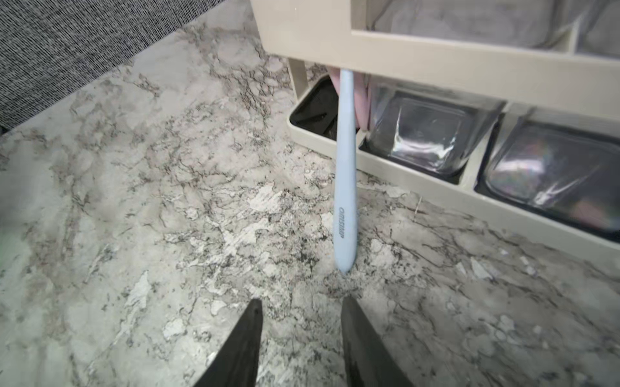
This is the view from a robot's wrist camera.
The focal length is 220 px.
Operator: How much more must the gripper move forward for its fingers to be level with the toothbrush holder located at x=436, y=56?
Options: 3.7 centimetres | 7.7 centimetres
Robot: 3.7 centimetres
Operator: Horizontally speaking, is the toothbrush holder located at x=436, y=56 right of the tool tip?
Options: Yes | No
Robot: Yes
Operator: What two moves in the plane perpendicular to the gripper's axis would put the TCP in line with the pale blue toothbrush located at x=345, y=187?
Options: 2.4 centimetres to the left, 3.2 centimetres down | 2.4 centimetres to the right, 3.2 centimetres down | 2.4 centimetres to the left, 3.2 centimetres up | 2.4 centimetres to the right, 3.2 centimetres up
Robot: 2.4 centimetres to the right, 3.2 centimetres up
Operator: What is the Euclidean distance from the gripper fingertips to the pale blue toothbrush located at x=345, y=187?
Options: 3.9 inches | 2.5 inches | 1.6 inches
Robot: 2.5 inches
